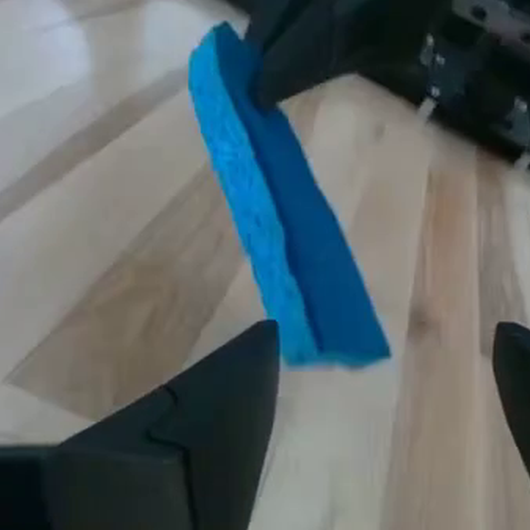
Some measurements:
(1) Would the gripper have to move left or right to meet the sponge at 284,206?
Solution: Left
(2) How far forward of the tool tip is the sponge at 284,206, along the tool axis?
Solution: Around 60 mm
